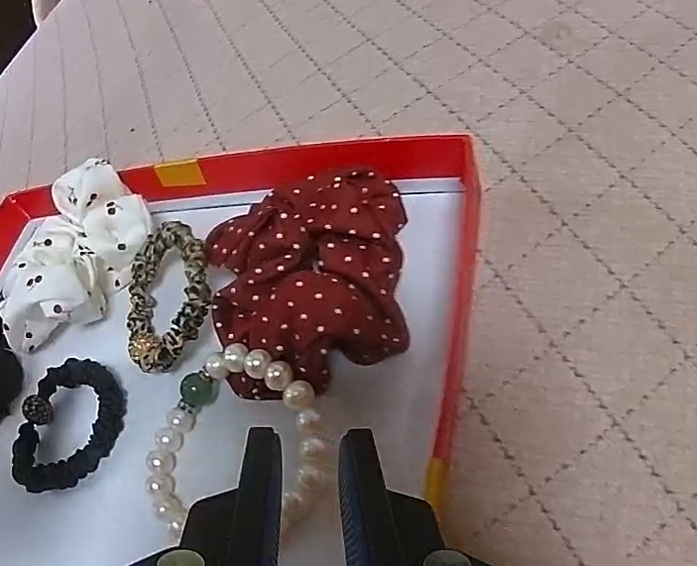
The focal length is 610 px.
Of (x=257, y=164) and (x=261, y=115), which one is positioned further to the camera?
(x=261, y=115)

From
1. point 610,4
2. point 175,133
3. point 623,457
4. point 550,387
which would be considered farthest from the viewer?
point 175,133

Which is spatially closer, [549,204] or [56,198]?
[549,204]

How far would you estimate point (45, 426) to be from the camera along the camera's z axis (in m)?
0.231

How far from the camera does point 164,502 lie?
189mm

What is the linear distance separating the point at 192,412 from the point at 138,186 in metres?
0.129

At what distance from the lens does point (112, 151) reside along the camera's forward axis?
0.361 meters

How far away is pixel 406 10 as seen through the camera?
34.2cm

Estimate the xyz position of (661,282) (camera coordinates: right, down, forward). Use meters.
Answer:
(0.111, -0.001, 0.195)

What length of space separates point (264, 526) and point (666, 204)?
7.69 inches

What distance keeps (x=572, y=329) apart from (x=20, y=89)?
527mm

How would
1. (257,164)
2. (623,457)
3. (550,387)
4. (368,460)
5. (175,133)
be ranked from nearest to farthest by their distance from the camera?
(368,460)
(623,457)
(550,387)
(257,164)
(175,133)

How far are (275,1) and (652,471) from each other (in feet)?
1.245

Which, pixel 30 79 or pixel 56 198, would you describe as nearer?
pixel 56 198

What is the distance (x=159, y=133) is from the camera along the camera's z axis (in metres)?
0.352

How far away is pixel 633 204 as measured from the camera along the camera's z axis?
0.711ft

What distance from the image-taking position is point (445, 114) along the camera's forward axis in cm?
27.6

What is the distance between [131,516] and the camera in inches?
7.71

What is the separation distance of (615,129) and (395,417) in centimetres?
15.6

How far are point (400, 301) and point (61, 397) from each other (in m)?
0.148

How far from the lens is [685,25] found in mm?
262

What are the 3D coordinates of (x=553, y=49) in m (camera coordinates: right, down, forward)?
(0.106, -0.118, 0.282)

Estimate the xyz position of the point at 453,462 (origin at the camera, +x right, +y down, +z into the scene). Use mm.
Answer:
(34, 56, 185)
